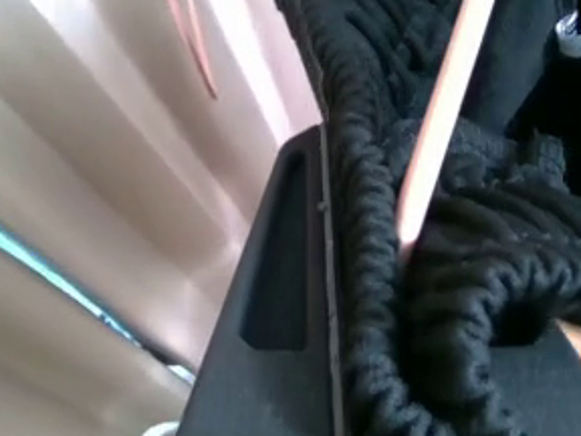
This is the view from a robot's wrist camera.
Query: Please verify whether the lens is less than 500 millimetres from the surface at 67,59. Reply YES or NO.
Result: NO.
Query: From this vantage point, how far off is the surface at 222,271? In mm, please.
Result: About 1241 millimetres.
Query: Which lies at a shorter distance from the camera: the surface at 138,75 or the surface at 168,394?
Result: The surface at 138,75.
